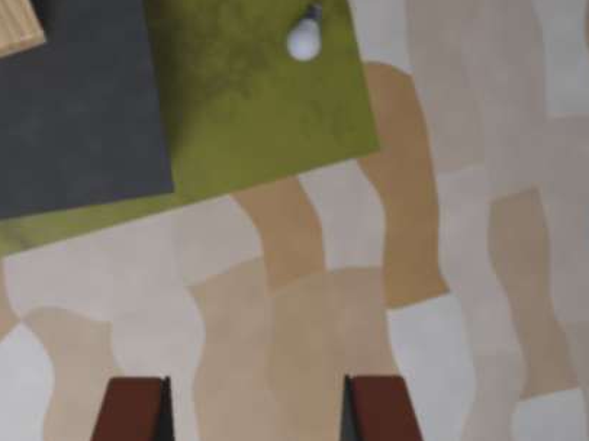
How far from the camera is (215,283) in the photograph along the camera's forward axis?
51.4 centimetres

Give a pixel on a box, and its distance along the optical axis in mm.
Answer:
[23, 102], 385 mm

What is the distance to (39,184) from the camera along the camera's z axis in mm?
392

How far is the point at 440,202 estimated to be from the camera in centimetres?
56.2

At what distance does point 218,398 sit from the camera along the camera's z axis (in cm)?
52.2

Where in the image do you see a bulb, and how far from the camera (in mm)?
(306, 35), 491 mm

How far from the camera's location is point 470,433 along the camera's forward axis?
592 mm

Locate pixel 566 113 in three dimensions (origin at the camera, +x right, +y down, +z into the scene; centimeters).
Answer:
(23.1, -9.0, 58.9)

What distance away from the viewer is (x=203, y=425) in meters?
0.521

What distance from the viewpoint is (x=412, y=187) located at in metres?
0.554

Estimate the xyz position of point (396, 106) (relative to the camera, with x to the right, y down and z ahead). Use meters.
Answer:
(0.080, -0.089, 0.543)

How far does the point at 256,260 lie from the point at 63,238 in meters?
0.142

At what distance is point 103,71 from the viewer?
15.61 inches
